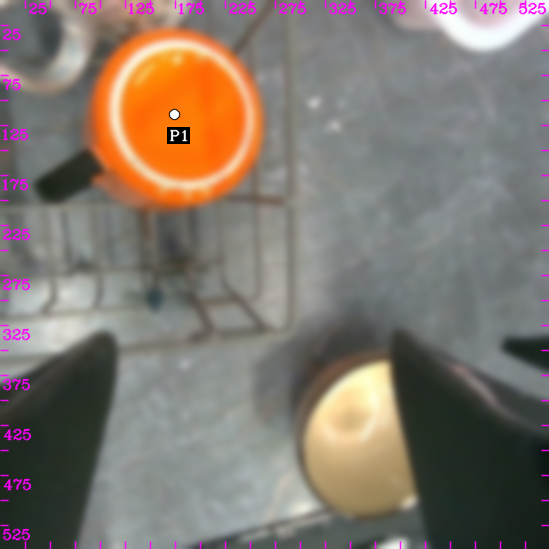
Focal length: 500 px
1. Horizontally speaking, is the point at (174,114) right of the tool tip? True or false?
False
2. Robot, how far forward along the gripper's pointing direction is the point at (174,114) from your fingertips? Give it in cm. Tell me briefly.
Close to 12.8 cm.
